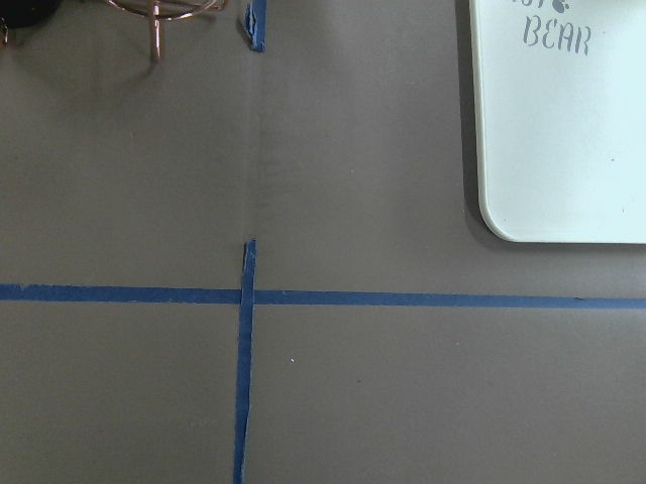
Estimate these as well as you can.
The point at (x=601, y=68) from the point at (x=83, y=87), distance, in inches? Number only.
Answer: 18.0
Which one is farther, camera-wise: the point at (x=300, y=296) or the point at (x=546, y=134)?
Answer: point at (x=546, y=134)
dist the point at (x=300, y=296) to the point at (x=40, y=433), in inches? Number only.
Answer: 7.0
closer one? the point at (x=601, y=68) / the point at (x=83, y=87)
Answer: point at (x=83, y=87)
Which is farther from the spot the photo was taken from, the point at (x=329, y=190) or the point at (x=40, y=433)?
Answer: point at (x=329, y=190)
